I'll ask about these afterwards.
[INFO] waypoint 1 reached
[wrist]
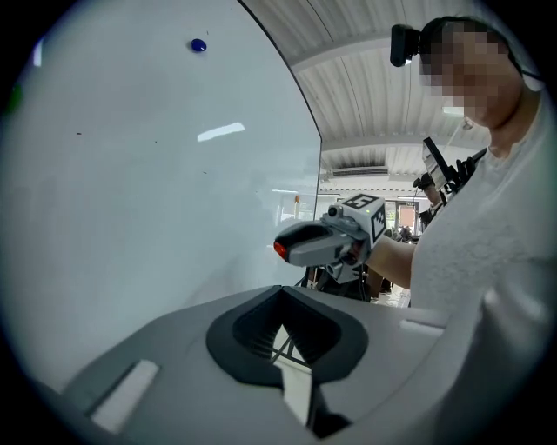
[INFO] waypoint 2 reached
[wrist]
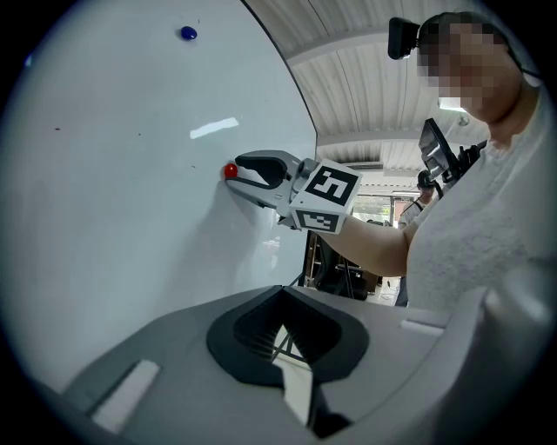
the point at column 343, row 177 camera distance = 15cm
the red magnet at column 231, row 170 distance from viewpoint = 21cm
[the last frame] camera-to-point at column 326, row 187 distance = 15cm
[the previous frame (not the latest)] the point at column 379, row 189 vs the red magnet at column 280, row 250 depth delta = 393cm
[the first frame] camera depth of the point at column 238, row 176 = 24cm
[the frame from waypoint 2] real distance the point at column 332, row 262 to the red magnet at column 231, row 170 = 137cm
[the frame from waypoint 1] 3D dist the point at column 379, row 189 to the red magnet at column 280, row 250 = 548cm
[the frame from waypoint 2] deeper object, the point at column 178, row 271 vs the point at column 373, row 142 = The point at column 373, row 142
